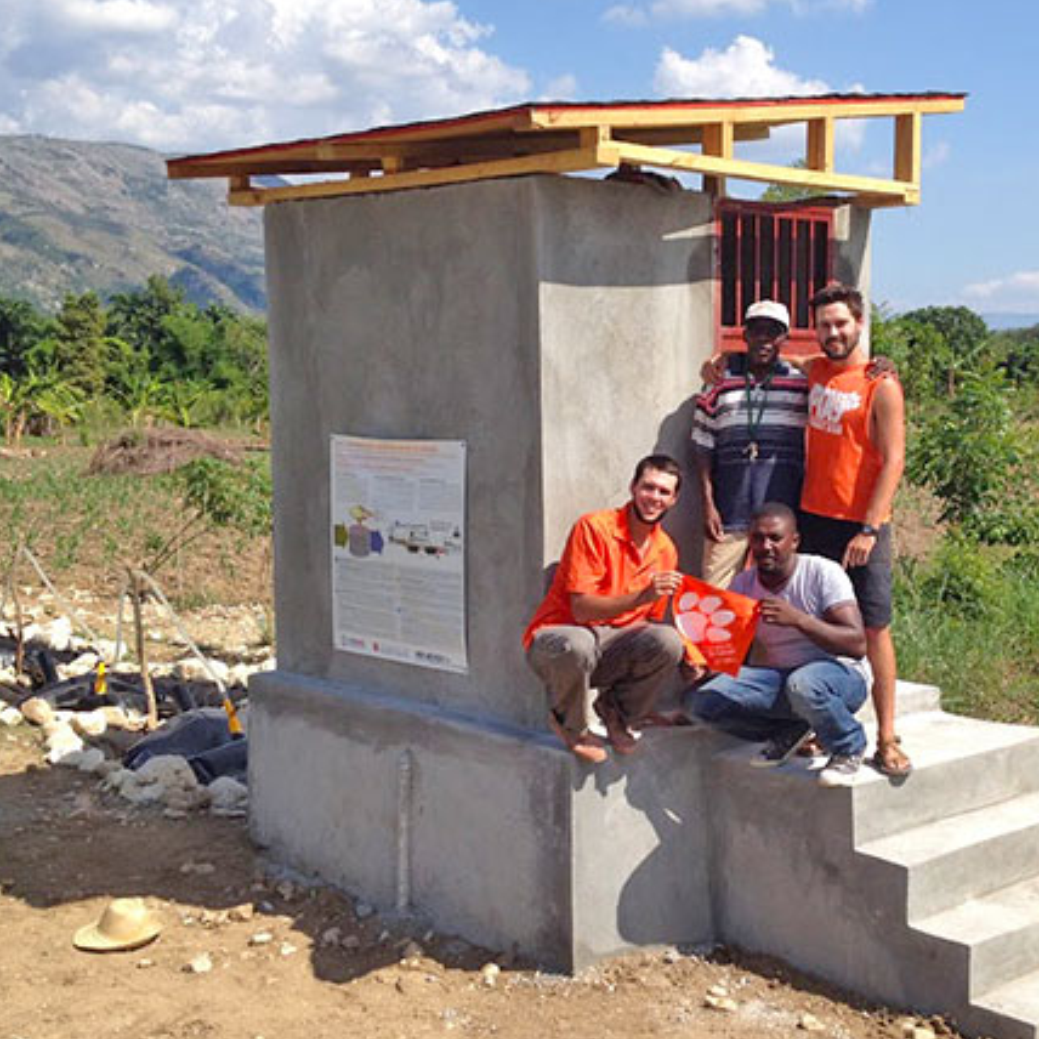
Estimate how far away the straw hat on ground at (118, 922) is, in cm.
530.1
